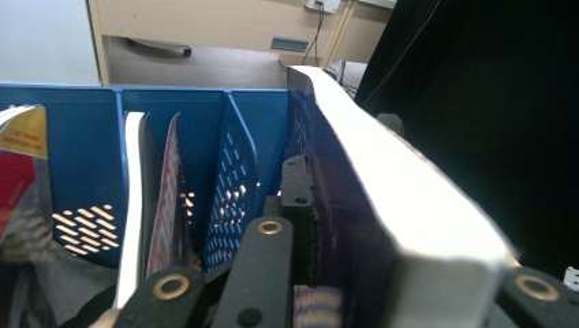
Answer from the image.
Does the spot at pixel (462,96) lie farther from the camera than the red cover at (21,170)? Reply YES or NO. YES
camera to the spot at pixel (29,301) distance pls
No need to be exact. From the viewpoint of this photo, the spot at pixel (29,301) is 23 cm away.
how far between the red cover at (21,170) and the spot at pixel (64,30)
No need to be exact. The 3D distance between the red cover at (21,170) and the spot at pixel (64,30) comes to 132 cm.
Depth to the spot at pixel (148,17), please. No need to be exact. The range from the camera to the spot at pixel (148,17) is 129 cm.
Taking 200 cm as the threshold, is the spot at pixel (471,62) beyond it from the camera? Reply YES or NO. NO
